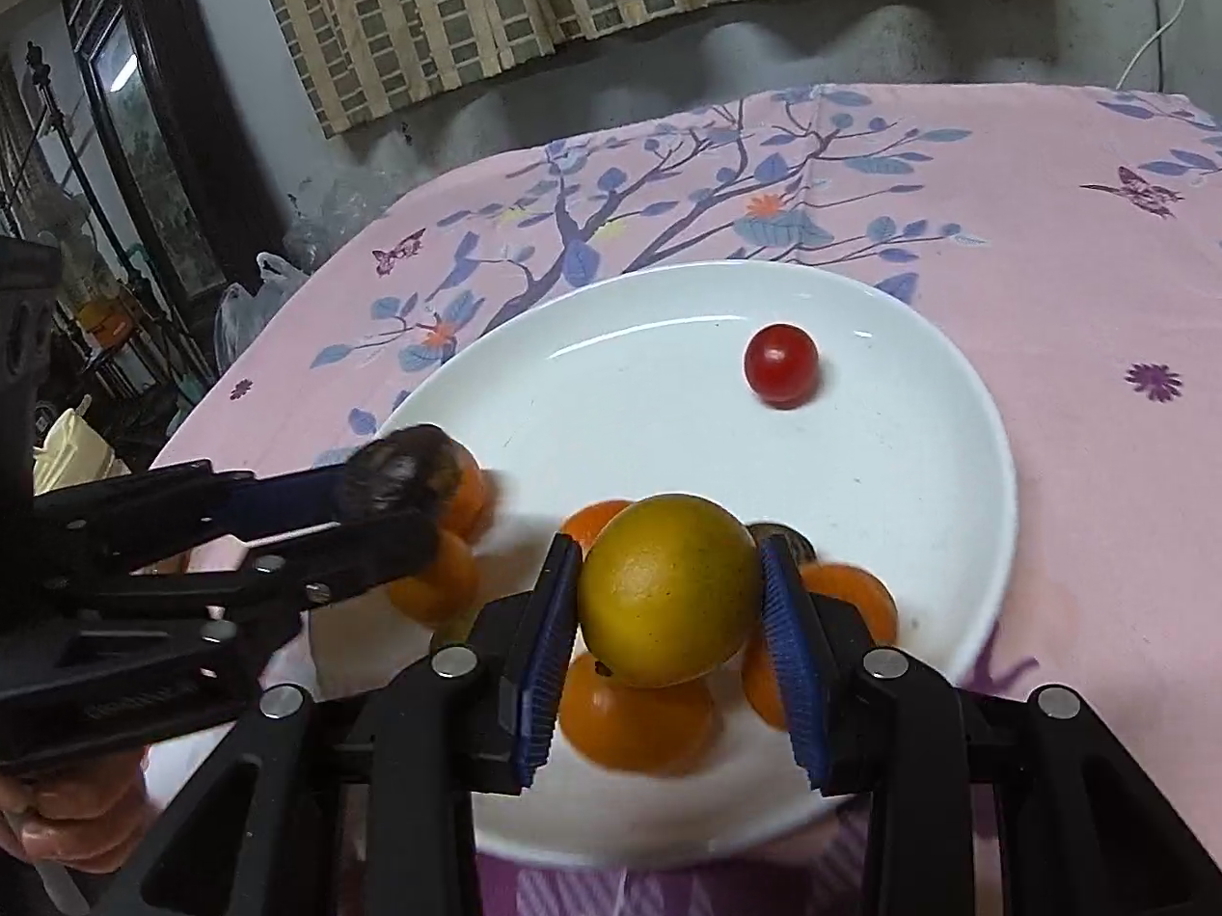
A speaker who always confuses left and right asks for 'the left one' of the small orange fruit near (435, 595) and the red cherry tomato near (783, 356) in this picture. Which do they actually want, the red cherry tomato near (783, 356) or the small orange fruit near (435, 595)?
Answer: The red cherry tomato.
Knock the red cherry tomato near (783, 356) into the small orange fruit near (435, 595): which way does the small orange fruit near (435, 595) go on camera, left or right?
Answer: Left.
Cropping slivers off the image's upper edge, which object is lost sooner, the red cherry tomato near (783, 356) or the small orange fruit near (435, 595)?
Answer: The red cherry tomato.
